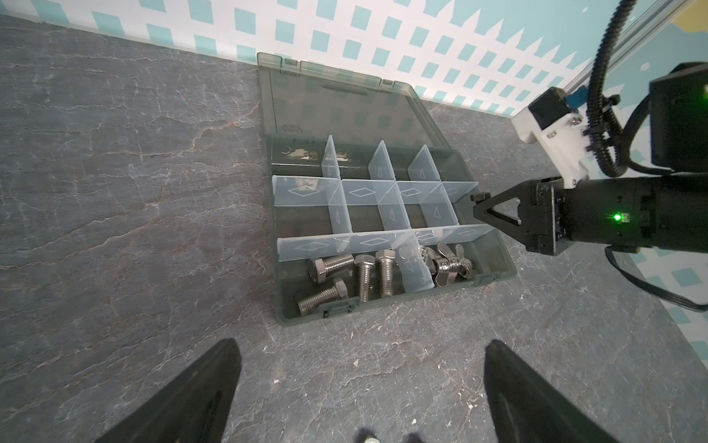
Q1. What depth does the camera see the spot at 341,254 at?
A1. ~28.8 cm.

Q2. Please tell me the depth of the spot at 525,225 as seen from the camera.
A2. ~25.7 cm.

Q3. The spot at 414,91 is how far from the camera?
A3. ~50.9 cm.

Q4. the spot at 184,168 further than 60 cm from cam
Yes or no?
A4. No.

